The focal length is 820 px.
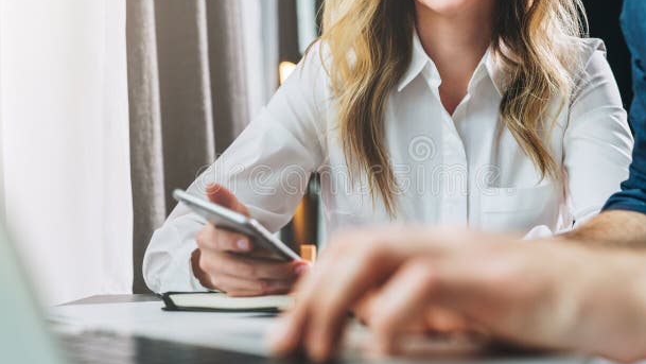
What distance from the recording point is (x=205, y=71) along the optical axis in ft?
7.90

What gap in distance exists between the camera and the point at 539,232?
136cm

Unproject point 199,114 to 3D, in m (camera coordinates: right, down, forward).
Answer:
(-0.36, -0.20, 2.41)

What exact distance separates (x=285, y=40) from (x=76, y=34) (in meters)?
0.71

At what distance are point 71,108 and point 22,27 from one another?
0.82ft

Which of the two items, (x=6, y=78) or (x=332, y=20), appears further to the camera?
(x=6, y=78)

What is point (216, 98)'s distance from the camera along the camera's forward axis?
8.31 feet

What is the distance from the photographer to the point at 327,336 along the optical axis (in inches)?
13.3

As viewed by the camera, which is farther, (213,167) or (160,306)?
(213,167)

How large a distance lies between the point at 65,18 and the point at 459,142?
4.26 feet

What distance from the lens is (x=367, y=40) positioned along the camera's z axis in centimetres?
155

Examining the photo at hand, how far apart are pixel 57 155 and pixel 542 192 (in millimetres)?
1386

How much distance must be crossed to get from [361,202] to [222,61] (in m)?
1.14

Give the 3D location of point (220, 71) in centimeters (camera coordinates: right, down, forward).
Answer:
(-32, -34, 253)

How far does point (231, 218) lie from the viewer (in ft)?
1.81

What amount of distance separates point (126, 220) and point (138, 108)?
32 centimetres

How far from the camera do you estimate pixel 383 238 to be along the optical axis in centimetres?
33

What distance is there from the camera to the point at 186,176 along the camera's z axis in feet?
7.91

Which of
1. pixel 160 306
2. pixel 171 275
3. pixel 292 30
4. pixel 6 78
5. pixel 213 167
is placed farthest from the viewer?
pixel 292 30

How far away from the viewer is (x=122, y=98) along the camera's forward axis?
2350 millimetres

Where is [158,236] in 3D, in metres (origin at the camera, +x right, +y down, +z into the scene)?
(-0.24, 0.08, 1.20)

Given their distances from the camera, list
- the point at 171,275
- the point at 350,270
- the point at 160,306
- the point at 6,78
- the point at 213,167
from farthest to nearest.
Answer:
the point at 6,78, the point at 213,167, the point at 171,275, the point at 160,306, the point at 350,270

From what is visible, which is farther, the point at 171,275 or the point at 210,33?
the point at 210,33
